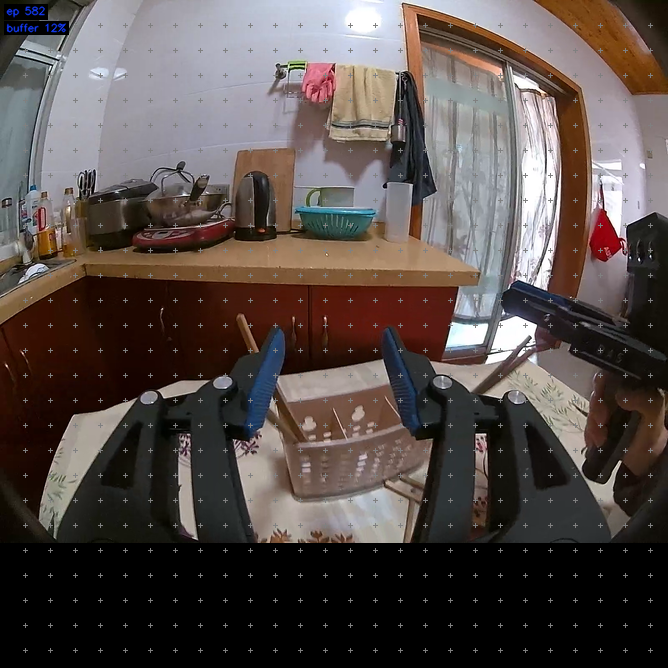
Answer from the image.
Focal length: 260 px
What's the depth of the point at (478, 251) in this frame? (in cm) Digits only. 134.6
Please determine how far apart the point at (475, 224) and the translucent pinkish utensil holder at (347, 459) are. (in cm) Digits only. 143.6
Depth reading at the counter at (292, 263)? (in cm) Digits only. 56.1
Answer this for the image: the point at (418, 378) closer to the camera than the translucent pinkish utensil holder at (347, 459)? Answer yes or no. yes
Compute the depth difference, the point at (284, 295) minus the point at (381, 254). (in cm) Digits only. -11.5
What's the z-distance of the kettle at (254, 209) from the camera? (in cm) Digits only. 77.0
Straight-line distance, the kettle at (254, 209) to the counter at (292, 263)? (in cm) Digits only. 31.6
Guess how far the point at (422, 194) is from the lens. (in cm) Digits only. 99.9
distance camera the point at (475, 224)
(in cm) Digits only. 130.4
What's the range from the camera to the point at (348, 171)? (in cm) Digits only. 102.0
